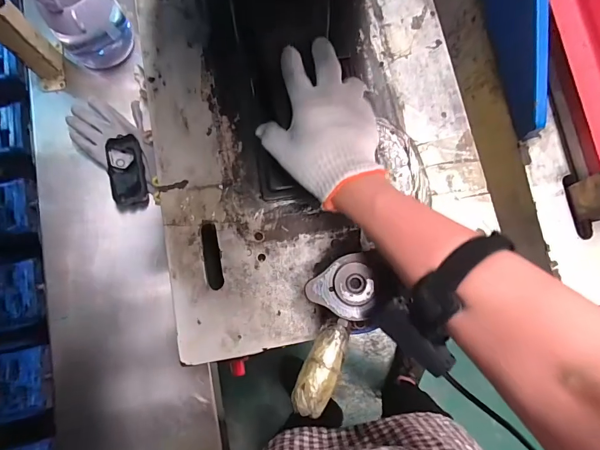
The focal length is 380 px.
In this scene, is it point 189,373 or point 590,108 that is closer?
point 590,108

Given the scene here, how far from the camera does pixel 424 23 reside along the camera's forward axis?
515 mm

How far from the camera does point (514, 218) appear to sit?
1.644 feet

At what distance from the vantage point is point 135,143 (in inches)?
23.92

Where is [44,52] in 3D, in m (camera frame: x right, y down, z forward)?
(-0.400, -0.269, 0.596)

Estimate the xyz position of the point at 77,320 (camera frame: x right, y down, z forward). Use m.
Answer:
(-0.338, 0.144, 0.576)

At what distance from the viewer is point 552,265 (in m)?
0.457

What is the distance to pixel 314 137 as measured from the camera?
0.372m

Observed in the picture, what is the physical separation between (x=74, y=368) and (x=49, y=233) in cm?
20.8

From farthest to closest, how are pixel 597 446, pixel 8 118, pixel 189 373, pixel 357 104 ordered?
pixel 8 118
pixel 189 373
pixel 357 104
pixel 597 446

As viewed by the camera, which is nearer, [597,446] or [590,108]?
[597,446]

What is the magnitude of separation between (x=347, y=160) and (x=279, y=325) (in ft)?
0.659

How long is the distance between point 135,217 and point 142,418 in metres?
0.299

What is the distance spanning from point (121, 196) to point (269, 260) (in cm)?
29.9

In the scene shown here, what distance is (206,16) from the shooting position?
0.507 metres

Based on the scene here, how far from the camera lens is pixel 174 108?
482 mm

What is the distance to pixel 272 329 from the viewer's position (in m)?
0.432

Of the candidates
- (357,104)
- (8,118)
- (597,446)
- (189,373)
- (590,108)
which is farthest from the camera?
(8,118)

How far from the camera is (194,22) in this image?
50.8 centimetres

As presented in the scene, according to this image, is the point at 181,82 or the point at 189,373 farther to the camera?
the point at 189,373

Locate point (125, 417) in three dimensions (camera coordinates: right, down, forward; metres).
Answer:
(-0.256, 0.282, 0.557)

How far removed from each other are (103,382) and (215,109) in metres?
0.434

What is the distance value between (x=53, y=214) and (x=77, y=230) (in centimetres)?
4.9
